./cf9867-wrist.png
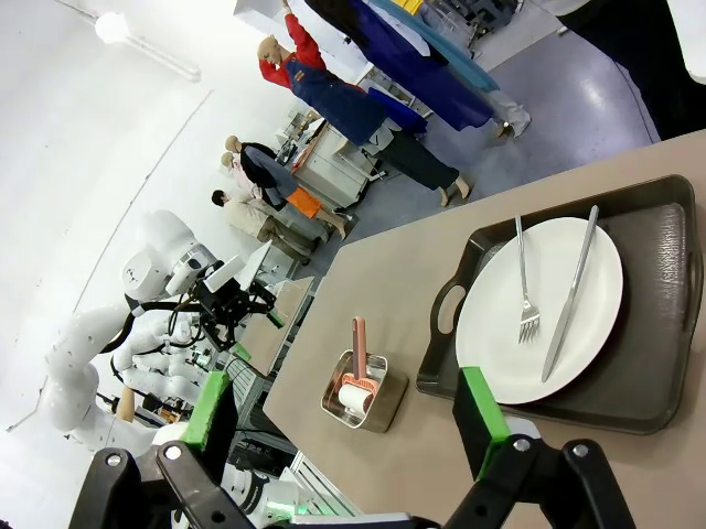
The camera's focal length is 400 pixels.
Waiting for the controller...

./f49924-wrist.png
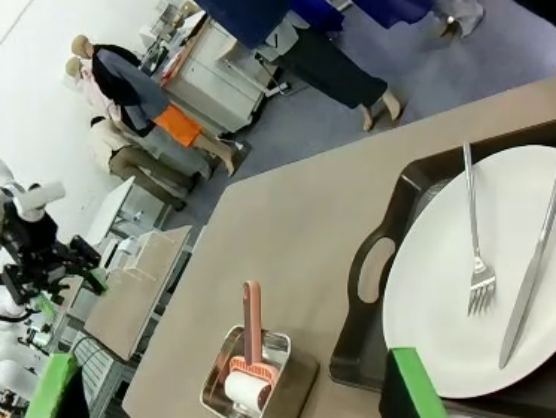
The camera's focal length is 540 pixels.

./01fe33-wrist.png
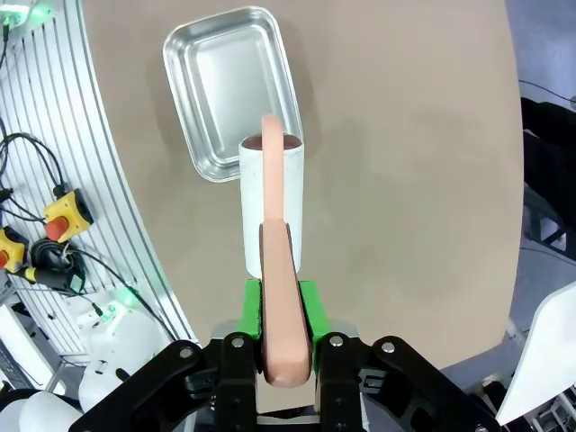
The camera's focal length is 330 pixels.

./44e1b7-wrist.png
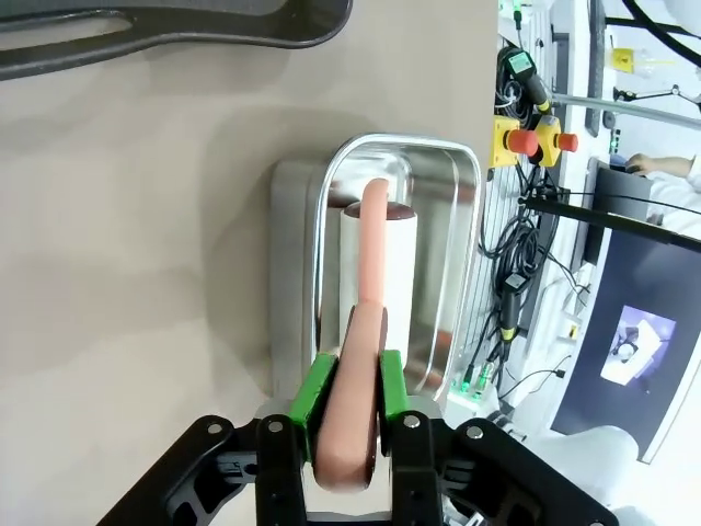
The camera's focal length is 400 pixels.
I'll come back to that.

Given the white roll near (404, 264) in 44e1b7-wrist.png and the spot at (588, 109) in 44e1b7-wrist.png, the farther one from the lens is the spot at (588, 109) in 44e1b7-wrist.png.
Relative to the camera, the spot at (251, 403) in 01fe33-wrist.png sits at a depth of eight centimetres.
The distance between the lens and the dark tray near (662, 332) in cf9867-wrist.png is thirty-one centimetres.
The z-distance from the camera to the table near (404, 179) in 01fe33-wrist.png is forty-four centimetres.
